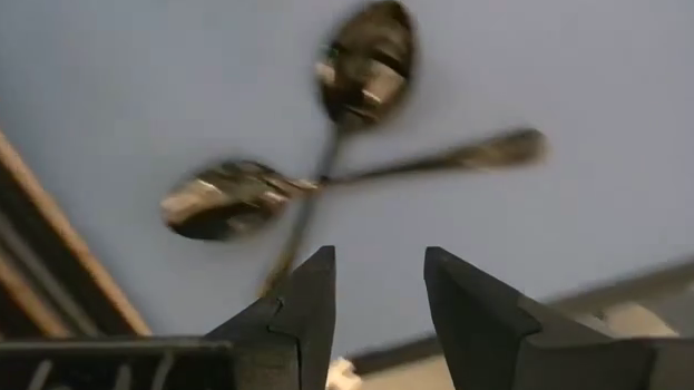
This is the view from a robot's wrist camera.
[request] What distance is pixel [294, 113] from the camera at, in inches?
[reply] That's 6.6 in.
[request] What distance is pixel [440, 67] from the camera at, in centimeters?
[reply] 15.5 cm from the camera.
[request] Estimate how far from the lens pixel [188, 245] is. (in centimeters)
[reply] That's 19.9 cm.
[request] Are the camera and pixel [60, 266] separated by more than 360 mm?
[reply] No.
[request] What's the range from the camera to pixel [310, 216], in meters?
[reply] It's roughly 0.186 m from the lens.
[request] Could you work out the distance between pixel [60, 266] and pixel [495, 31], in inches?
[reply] They're about 9.8 in apart.
